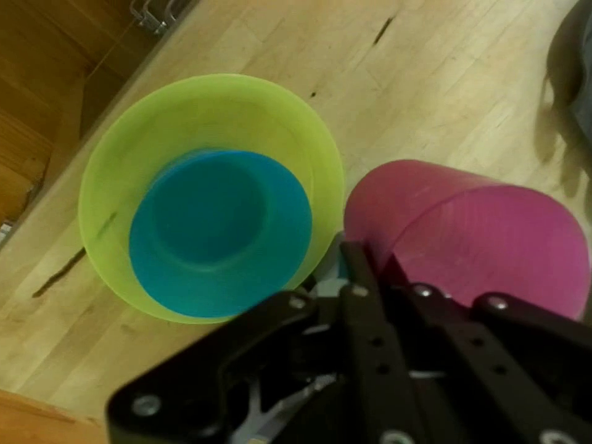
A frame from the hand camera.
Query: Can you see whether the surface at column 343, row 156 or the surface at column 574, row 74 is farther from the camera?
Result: The surface at column 574, row 74
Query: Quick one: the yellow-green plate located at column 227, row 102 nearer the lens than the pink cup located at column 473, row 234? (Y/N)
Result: N
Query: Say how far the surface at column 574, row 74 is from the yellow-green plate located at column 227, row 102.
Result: 31.8 cm
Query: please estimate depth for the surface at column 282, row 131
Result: 32.5 cm
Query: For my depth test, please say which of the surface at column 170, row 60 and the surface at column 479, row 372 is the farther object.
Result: The surface at column 170, row 60
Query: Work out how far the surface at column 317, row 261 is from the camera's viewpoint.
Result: 36.0 cm
